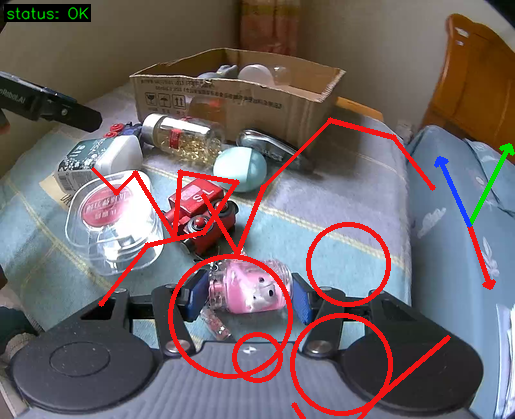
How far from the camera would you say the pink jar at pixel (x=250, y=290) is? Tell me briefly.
Approximately 12.5 centimetres.

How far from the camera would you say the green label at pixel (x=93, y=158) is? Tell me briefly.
About 18.6 centimetres from the camera.

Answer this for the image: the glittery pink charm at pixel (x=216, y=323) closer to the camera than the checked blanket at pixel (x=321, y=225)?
yes

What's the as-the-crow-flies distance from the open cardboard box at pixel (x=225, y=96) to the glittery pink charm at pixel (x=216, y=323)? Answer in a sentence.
It comes to 21.6 centimetres.

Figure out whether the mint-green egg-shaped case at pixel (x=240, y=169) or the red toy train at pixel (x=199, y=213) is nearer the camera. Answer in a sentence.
That's the red toy train.

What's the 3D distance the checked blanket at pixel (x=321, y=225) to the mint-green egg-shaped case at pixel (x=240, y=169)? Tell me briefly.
Around 9.0 centimetres, point to point.

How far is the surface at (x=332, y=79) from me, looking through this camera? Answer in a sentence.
Its depth is about 36.8 centimetres.

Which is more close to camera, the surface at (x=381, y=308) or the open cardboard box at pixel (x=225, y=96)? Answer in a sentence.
Pretty sure it's the surface at (x=381, y=308).

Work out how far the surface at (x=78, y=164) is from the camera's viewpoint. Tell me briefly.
18.1 centimetres, roughly.

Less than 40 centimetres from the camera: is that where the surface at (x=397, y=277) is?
yes

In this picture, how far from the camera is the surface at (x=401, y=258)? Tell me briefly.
Approximately 19.0 centimetres.

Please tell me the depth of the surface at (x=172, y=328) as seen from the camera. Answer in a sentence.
It's 6.5 centimetres away.

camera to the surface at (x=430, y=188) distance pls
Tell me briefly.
Around 61.9 centimetres.

